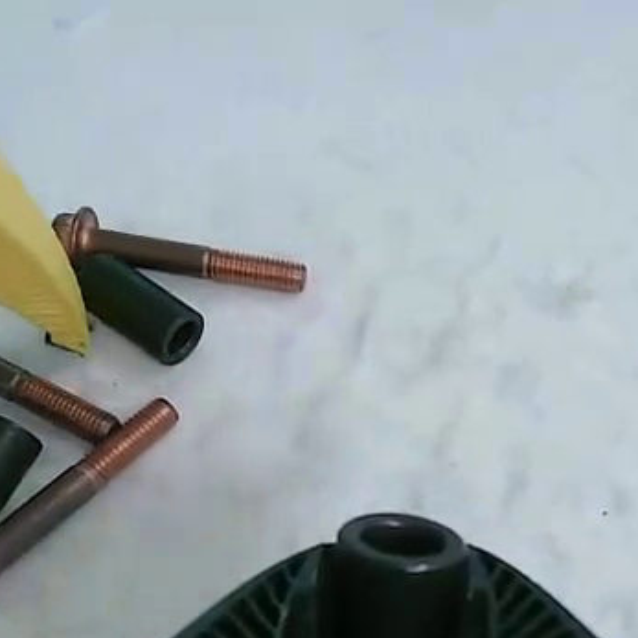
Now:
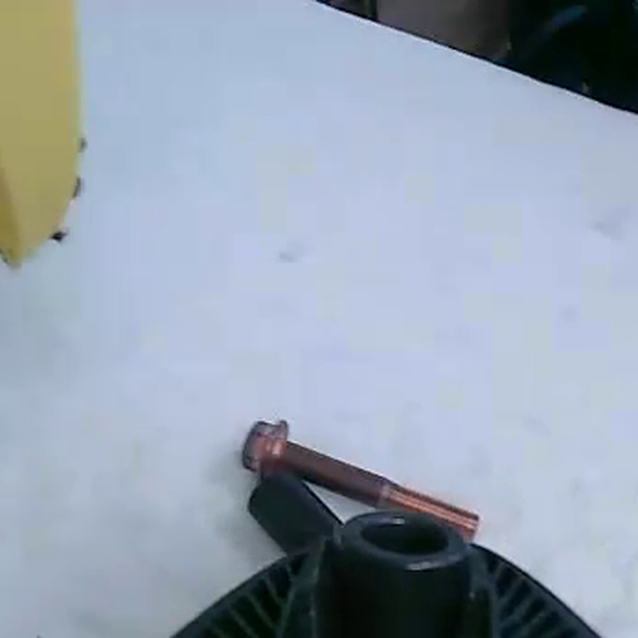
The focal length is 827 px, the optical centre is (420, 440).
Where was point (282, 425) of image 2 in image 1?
[86, 212]
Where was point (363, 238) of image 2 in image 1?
out of view
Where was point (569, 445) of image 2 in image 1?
[390, 173]
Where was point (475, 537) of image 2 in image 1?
[306, 286]
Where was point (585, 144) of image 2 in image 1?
out of view
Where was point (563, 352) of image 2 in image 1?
[375, 72]
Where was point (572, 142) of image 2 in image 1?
out of view
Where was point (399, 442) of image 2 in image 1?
[216, 204]
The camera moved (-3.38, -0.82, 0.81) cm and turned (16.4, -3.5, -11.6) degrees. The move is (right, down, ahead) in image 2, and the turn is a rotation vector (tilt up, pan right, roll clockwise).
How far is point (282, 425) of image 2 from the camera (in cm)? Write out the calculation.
Match in image 1: (86, 212)
Lens distortion: small
Without the rotation = (86, 212) rotated by (-16.4, 3.5, 11.6) degrees = (183, 402)
Disparity in x = 183 − 282 = -99 px
Pixels from centre = 183 − 420 = -237 px
Depth = (focal length × move right − pixels from centre × move ahead) / disparity = (827 × (-3.38) − (-237) × 0.81) / (-99) = (-2795.26 − (-191.97)) / (-99) = -2603.29 / (-99) = 26.3 cm
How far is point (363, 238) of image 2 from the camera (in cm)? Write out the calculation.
Match in image 1: out of view, so can't triangulate
Depth ≈ 36.1 cm
